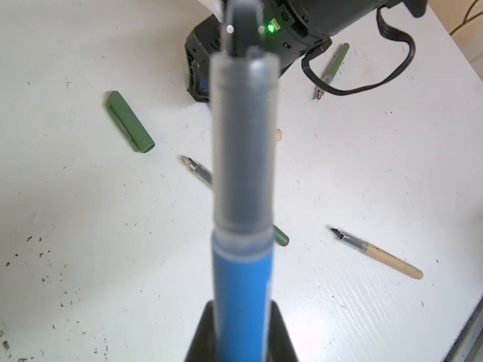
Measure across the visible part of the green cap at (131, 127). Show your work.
Physical size ≈ 5.9 cm
Edge pixels: (109, 95), (148, 151)
Size in pixels = √((148 - 109)² + (151 - 95)²) = 68 px
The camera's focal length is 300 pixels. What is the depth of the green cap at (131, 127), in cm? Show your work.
Distance = focal length · physical size / size in pixels = 300 · 5.9 / 68 = 26.0 cm
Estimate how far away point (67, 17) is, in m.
0.284
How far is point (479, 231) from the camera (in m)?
0.402
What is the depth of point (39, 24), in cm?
27.0
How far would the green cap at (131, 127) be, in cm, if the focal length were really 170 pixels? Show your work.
Distance = focal length · physical size / size in pixels = 170 · 5.9 / 68 = 14.8 cm
